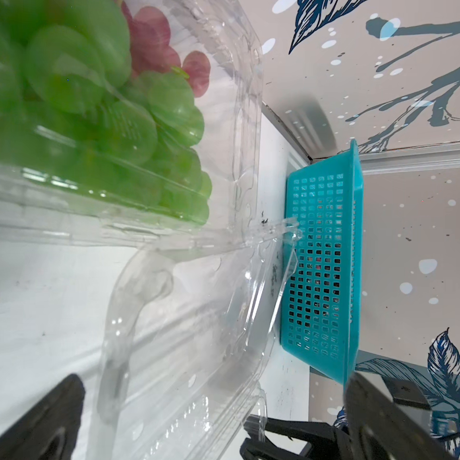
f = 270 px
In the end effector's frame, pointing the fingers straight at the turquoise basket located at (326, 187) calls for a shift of 0.174 m right and 0.038 m down.
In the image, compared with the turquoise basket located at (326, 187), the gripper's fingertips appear lower.
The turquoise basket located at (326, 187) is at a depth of 0.408 m.
